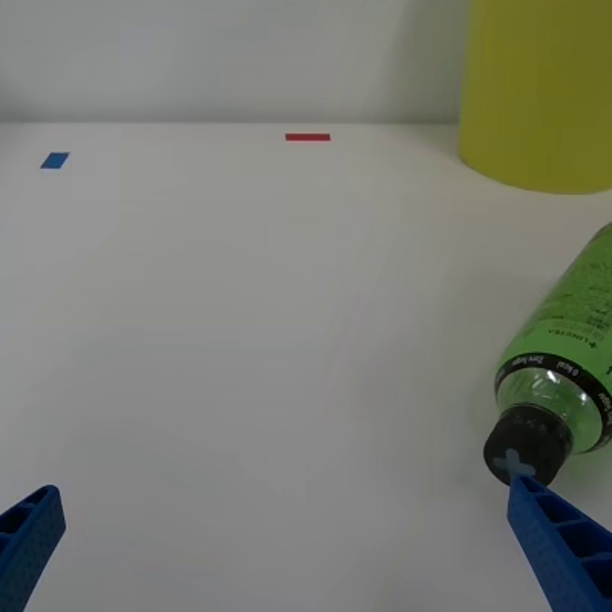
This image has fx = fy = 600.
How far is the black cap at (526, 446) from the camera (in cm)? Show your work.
True size: about 3.6 cm
Endpoints: (504, 482), (550, 411)
Size in pixels = sqrt((550 - 504)^2 + (482 - 411)^2) = 85 px
Distance = focal length * true size / size in pixels = 600 * 3.6 / 85 = 25.4 cm
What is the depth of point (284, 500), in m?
0.272
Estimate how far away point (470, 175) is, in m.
0.551
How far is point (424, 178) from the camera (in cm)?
54.4
